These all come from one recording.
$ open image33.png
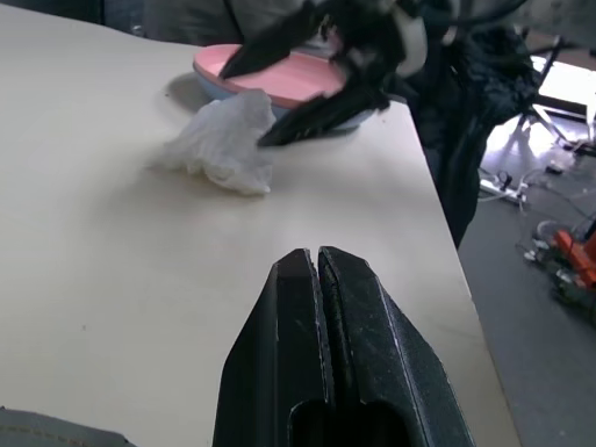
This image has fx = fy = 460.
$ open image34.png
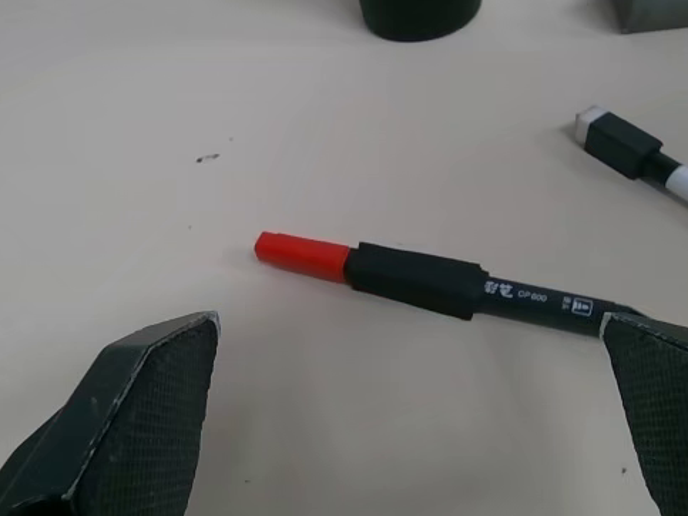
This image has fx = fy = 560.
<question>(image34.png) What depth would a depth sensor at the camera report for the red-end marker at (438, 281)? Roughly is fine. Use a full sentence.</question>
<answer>The camera's distance to the red-end marker at (438, 281) comes out to 0.17 m.</answer>
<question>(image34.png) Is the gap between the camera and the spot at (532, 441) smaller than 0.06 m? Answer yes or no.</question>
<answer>no</answer>
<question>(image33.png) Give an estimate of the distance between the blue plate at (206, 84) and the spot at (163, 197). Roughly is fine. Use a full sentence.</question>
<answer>The blue plate at (206, 84) and the spot at (163, 197) are 0.16 m apart.</answer>
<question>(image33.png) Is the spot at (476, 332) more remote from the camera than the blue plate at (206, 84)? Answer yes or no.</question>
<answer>no</answer>
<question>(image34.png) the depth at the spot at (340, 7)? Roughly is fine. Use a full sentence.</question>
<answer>By my estimate, the spot at (340, 7) is 0.29 m from the camera.</answer>
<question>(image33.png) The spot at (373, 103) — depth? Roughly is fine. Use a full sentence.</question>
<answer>Measured from the camera, the spot at (373, 103) is 0.30 m away.</answer>
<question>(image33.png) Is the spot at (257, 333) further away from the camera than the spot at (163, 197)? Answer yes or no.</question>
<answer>no</answer>
